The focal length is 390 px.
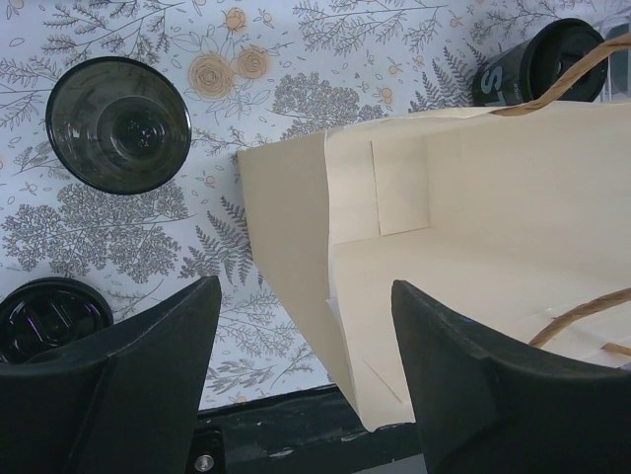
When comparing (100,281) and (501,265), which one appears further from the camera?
(100,281)

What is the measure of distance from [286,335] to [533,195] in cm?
27.4

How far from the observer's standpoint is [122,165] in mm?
336

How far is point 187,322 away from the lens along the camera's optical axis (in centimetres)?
11.2

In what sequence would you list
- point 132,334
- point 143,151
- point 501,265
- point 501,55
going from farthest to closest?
1. point 501,55
2. point 143,151
3. point 501,265
4. point 132,334

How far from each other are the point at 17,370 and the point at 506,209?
34.4 centimetres

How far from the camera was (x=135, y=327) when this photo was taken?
0.304 feet

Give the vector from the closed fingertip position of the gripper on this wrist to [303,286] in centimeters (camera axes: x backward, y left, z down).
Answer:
(-4.3, 0.1, 0.5)

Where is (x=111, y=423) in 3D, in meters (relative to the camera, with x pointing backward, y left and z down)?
(-0.069, 0.036, 0.033)

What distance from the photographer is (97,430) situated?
6.5 centimetres

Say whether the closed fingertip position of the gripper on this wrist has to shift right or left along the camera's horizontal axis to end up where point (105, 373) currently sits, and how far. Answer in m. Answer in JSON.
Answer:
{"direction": "left", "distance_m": 0.034}

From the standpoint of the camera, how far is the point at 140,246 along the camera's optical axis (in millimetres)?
361

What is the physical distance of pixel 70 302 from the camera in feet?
1.082

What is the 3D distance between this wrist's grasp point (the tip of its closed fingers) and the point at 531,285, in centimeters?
20.5

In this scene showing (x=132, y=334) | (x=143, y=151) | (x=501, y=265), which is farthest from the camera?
(x=143, y=151)

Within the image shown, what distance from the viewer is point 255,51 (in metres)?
0.358

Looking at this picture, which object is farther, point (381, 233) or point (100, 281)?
point (381, 233)

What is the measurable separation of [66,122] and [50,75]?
3.64 inches

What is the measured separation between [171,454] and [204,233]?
292mm

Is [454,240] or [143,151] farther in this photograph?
[454,240]

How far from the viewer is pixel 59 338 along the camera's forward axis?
0.336 m

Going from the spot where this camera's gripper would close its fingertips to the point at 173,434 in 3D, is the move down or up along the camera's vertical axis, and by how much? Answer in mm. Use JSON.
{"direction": "down", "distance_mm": 33}

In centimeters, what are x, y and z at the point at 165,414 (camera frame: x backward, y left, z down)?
(-9.4, 3.5, 4.3)

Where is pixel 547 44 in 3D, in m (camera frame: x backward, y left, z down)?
(-0.337, -0.212, -0.173)

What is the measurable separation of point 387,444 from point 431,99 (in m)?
0.427

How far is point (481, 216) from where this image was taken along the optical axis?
355mm

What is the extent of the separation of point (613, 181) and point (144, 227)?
365 mm
